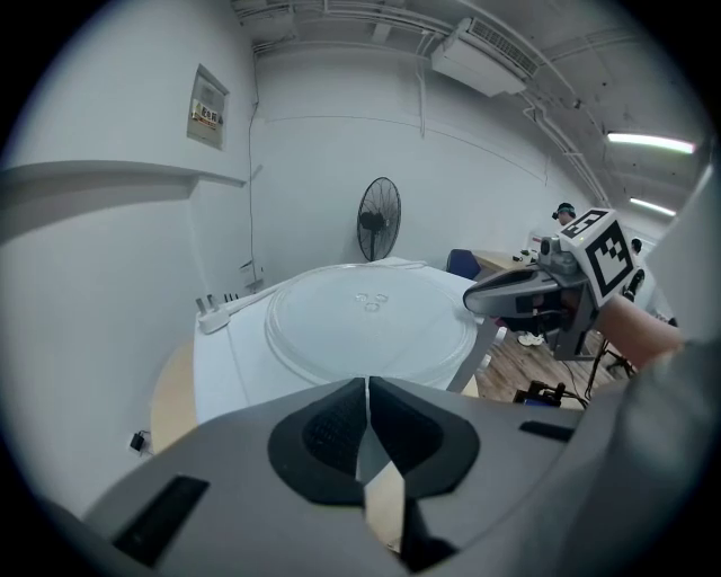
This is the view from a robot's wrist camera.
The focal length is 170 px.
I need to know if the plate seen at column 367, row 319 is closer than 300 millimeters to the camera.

Yes

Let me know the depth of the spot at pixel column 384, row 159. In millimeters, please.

1482 millimeters

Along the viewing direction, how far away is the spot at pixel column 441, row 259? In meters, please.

2.105 meters

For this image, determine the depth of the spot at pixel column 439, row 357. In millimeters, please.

139 millimeters

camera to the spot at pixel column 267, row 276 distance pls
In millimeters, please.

1761 millimeters

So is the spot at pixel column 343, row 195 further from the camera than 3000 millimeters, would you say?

No

